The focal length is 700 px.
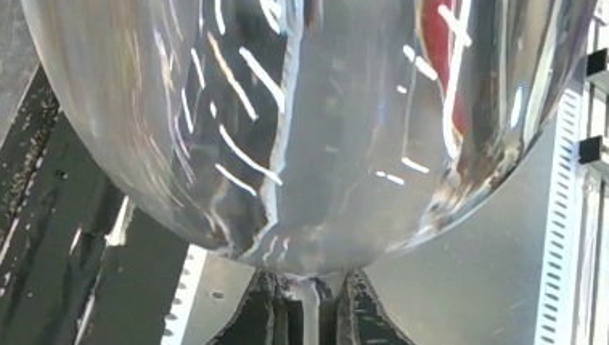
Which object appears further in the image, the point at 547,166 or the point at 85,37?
the point at 547,166

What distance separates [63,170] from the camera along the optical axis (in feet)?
1.50

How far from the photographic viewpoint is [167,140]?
8.9 cm

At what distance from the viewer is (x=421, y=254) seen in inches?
23.59

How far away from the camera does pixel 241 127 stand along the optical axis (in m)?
0.09

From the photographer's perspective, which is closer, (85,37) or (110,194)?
(85,37)

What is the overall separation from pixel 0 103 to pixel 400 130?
42.0cm

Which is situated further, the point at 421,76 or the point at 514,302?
the point at 514,302

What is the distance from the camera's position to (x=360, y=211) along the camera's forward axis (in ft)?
0.30

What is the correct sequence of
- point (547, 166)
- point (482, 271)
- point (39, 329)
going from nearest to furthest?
point (39, 329) < point (482, 271) < point (547, 166)

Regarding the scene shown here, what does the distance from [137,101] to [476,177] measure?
4.5 cm

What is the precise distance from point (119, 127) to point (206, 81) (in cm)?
1.5

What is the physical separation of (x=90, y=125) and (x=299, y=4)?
0.03 meters

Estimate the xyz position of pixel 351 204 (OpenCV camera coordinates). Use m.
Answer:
(0.006, 0.004, 0.091)

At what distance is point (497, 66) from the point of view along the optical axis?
8.6 centimetres

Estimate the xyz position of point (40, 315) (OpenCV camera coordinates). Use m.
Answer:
(-0.162, 0.088, 0.430)

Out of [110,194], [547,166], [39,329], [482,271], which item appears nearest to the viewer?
[39,329]

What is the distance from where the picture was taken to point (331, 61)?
80mm

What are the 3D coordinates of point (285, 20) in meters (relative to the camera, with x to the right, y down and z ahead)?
(-0.002, -0.017, 0.078)

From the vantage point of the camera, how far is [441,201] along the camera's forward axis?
93 mm

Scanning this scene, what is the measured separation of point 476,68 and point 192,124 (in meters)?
0.04

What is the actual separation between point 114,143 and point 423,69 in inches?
1.62

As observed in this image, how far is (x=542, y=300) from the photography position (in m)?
0.66
